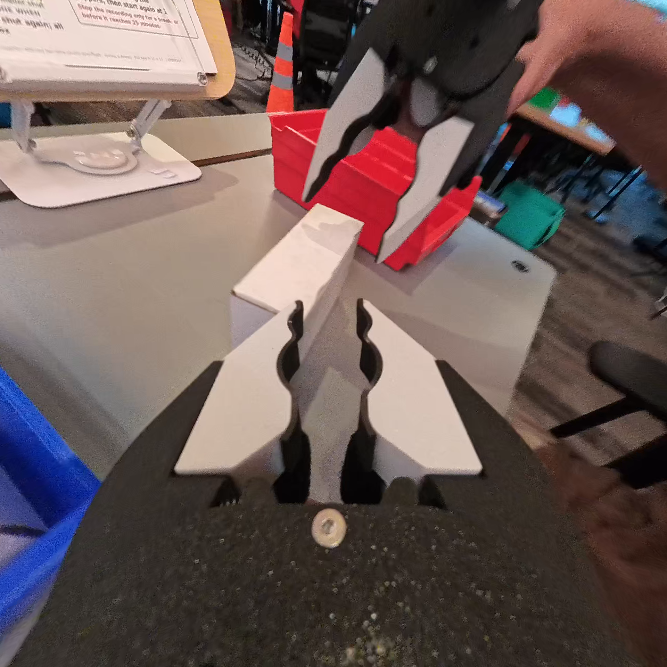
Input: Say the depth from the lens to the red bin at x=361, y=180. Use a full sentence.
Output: The red bin at x=361, y=180 has a depth from the camera of 0.368 metres.
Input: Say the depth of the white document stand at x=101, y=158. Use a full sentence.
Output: The white document stand at x=101, y=158 has a depth from the camera of 0.395 metres.
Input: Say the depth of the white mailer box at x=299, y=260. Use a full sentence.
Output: The white mailer box at x=299, y=260 has a depth from the camera of 0.219 metres.
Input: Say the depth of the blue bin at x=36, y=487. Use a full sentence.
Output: The blue bin at x=36, y=487 has a depth from the camera of 0.175 metres.
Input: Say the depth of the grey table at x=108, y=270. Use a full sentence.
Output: The grey table at x=108, y=270 has a depth from the camera of 0.297 metres.
